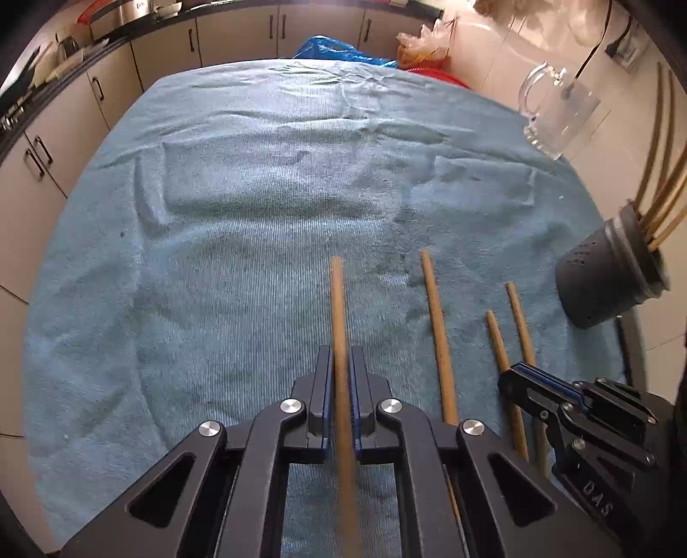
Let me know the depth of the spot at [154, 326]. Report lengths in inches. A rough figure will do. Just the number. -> 5
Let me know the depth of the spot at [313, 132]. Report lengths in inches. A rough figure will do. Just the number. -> 8
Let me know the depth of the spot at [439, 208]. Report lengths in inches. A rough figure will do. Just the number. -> 7
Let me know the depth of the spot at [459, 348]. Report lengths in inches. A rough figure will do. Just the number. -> 6
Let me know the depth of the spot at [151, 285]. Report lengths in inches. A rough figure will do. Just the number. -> 5
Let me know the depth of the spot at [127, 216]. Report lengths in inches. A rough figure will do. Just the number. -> 6
